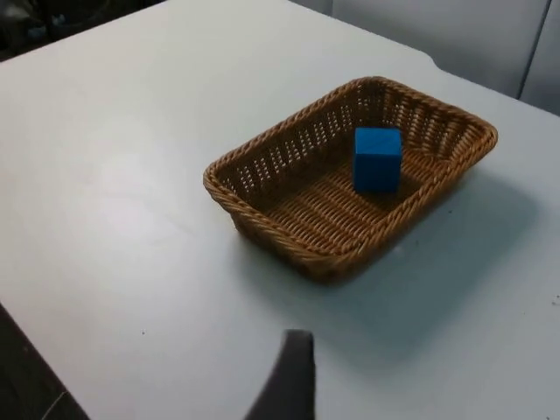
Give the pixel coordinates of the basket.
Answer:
[263, 211]

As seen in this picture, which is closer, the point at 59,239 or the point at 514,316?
the point at 514,316

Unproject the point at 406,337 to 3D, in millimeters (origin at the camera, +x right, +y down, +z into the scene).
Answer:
(116, 102, 488)

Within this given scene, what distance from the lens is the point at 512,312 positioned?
505 millimetres

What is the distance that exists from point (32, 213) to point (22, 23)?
226.8 cm

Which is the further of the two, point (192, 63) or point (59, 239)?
point (192, 63)

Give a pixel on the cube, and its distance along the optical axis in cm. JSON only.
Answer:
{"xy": [376, 159], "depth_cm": 58.8}

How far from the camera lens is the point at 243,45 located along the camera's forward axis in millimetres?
911

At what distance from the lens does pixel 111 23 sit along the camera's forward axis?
39.11 inches

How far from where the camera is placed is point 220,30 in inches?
37.62

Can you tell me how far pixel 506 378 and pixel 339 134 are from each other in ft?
1.17

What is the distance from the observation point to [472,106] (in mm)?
760

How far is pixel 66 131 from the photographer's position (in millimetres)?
741

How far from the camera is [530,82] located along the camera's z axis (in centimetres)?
80.5

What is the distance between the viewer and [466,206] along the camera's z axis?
611 millimetres

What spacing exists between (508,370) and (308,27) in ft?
2.30

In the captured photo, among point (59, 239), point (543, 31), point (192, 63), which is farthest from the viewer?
point (192, 63)

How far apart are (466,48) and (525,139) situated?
0.24m

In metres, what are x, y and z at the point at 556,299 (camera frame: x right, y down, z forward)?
(0.265, 0.071, 0.514)
